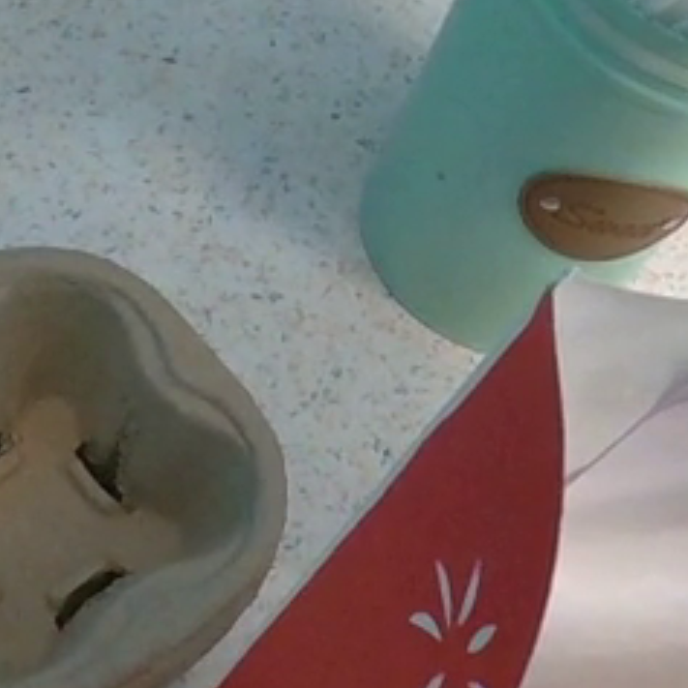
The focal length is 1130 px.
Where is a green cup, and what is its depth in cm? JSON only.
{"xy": [567, 129], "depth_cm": 32.2}
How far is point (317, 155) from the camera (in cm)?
43.5
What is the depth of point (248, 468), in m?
0.272
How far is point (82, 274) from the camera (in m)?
0.276
